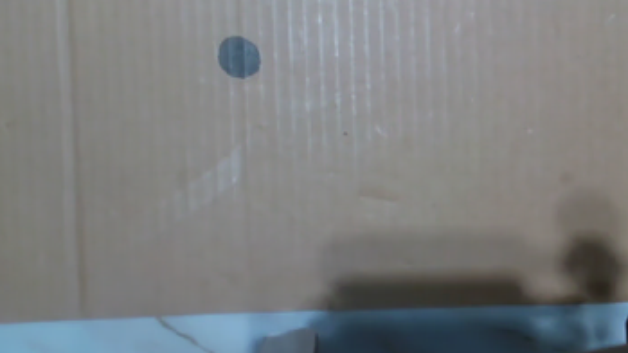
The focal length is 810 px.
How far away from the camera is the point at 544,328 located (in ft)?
1.378

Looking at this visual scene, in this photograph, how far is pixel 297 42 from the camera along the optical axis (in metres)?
0.416

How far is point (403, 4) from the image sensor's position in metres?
0.415

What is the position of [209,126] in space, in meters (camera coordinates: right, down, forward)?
(-0.054, -0.025, 0.418)

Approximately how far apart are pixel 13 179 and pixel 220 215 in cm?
10.7

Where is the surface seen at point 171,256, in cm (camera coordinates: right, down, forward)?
(-7.3, 4.1, 42.1)

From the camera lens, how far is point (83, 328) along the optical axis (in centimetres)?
42.3

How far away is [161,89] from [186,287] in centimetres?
10.2

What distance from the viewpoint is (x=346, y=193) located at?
1.374 feet

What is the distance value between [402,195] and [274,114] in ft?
0.256

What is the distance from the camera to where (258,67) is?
417mm

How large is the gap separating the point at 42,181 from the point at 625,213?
11.76 inches

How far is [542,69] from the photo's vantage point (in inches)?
16.35

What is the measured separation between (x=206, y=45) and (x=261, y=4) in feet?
0.117

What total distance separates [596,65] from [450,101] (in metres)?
0.077

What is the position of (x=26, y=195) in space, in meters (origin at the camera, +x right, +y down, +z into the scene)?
(-0.147, 0.010, 0.420)

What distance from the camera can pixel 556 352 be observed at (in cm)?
42.0

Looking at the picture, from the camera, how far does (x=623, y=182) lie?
417 millimetres
